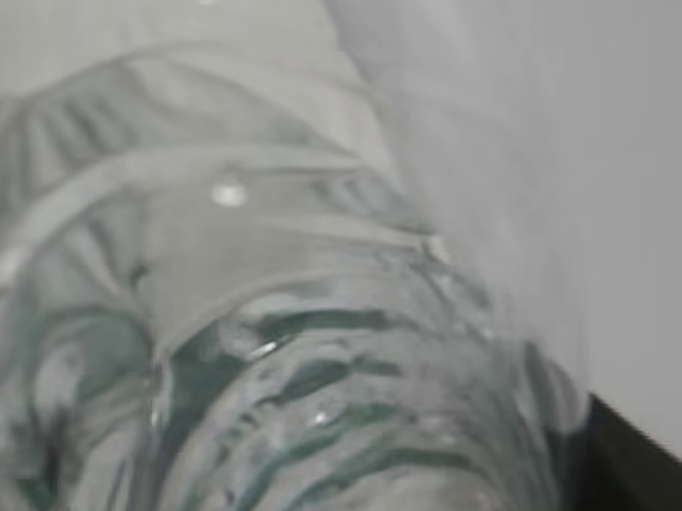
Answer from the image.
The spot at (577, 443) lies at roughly 3.6 inches from the camera.
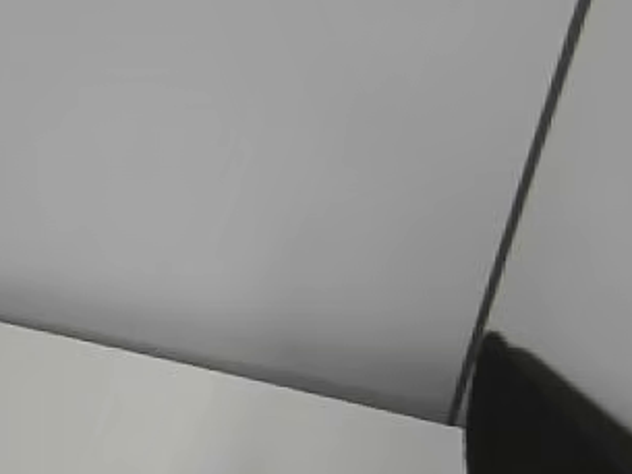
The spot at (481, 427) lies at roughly 4.6 inches from the camera.
